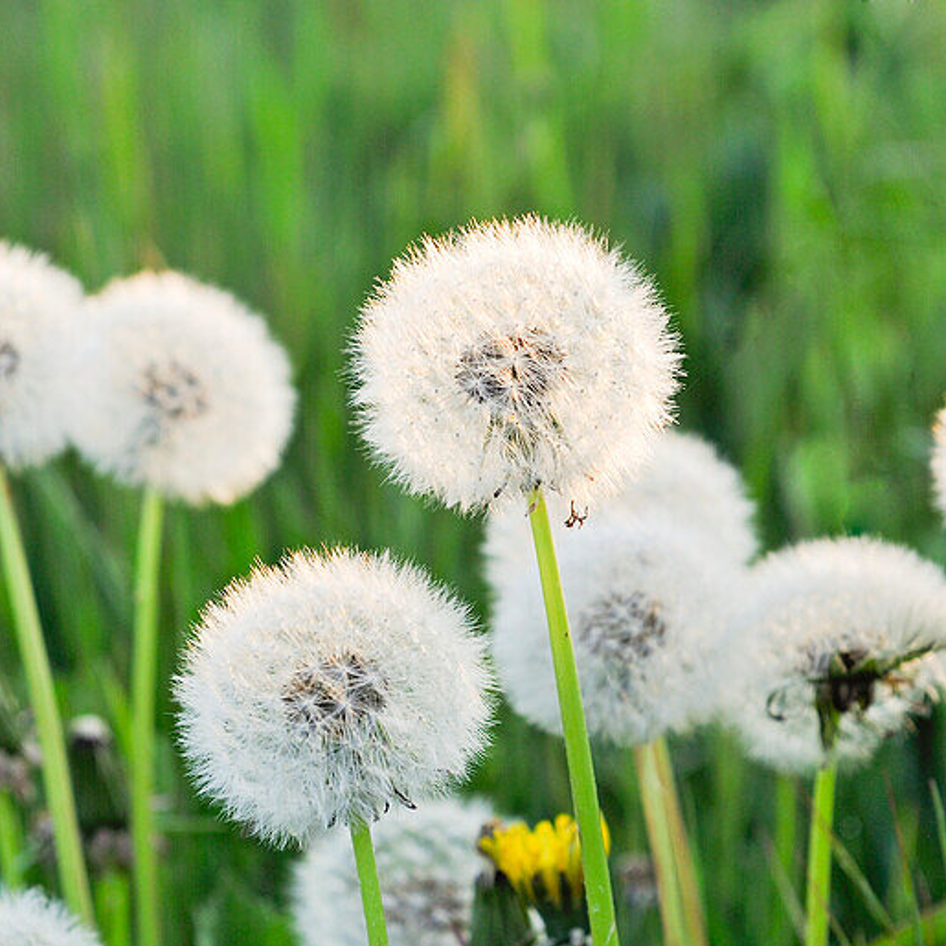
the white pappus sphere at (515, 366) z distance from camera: 33.6cm
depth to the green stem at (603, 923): 33.8cm
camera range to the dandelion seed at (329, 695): 33.2cm
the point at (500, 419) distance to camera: 33.4cm
